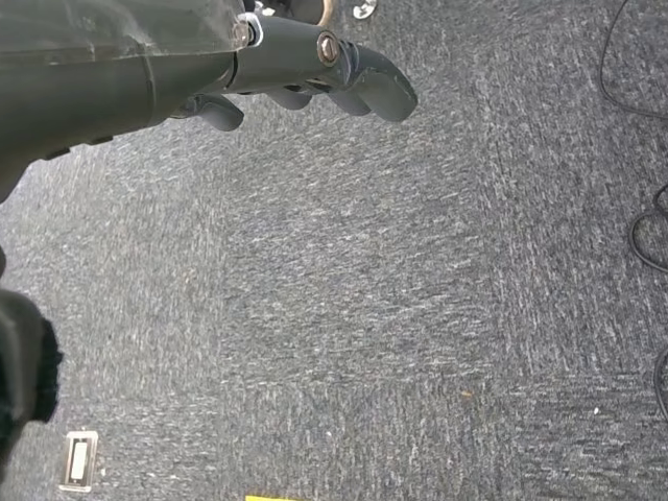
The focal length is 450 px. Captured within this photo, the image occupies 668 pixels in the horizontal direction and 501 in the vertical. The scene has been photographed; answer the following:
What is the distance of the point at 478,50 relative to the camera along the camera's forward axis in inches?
28.16

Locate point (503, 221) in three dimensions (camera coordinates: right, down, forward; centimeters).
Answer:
(22.5, -3.8, 61.8)

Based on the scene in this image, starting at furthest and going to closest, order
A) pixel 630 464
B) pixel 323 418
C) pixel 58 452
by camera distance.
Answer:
1. pixel 58 452
2. pixel 323 418
3. pixel 630 464

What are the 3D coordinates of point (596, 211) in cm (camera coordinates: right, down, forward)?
(31.5, -4.7, 56.4)

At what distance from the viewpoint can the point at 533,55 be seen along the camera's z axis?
66.6 centimetres

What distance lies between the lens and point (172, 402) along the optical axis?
0.854 meters

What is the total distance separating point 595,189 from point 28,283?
4.739ft

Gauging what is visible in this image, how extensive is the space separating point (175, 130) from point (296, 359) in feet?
2.255

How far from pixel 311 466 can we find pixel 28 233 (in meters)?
1.246

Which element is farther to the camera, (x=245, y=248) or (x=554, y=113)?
(x=245, y=248)

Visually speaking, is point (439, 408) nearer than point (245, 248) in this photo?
Yes

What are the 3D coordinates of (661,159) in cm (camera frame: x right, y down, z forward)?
(37.8, -10.6, 54.6)

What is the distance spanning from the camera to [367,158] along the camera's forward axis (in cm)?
76.7

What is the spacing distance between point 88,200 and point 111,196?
0.110 meters

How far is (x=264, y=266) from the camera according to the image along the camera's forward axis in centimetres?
82.3

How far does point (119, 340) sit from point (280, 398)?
48.3 centimetres

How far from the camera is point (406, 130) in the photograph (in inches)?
29.22

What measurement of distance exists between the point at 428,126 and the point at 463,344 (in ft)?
1.118

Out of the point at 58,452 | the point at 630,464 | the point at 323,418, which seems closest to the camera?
the point at 630,464

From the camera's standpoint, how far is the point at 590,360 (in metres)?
0.520

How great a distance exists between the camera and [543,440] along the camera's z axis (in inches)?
20.48

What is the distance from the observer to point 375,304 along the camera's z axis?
2.236ft

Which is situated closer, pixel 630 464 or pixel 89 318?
pixel 630 464
